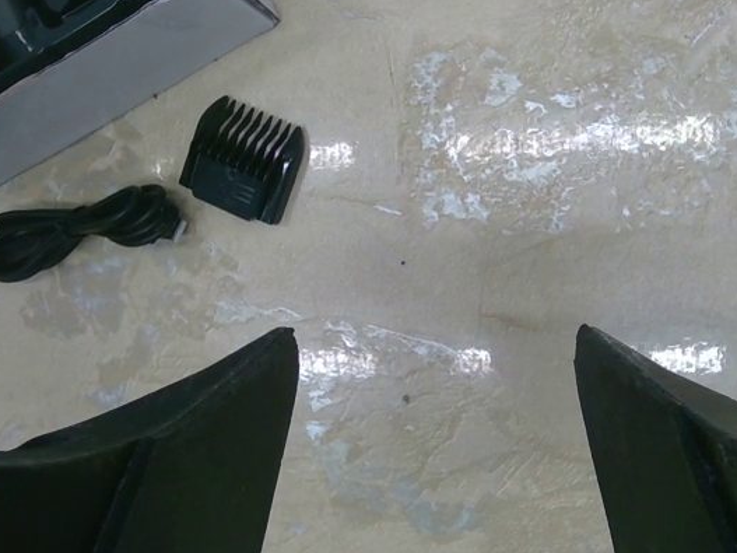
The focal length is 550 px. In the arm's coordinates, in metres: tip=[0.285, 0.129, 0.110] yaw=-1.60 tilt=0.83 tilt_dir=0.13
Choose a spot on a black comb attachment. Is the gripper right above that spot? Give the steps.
Black comb attachment: pixel (248, 153)
Going straight down, the gripper lands at: (477, 300)
Offset right in the picture ≈ -0.102 m
Offset up in the picture ≈ 0.066 m
Picture right, in the arm's axes = (cos(yaw), sin(yaw)) = (cos(-1.60), sin(-1.60)) = (-0.029, -1.000)
Picture up, in the arm's axes = (-sin(yaw), cos(yaw)) = (1.000, -0.029)
Move = offset right × picture right + offset up × picture up = -0.102 × (-0.029, -1.000) + 0.066 × (1.000, -0.029) = (0.069, 0.100) m
New position = tip + move = (0.285, 0.129) + (0.069, 0.100) = (0.354, 0.229) m
Distance to move = √(0.069² + 0.100²) = 0.121 m
Lined up (within 0.02 m)? 0.121 ≥ 0.02, so no
